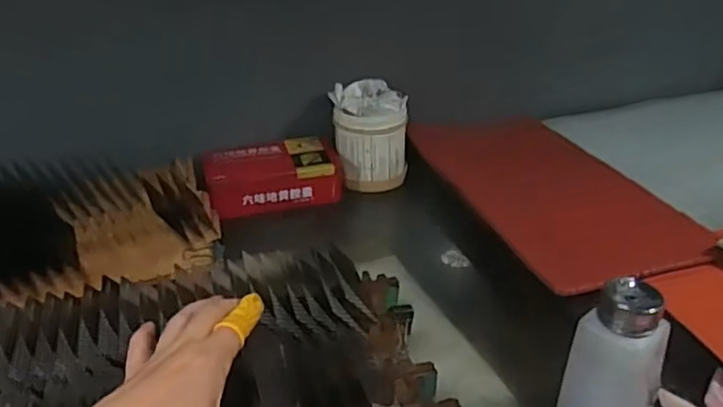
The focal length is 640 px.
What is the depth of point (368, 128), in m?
0.801
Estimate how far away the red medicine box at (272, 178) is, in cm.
81.3
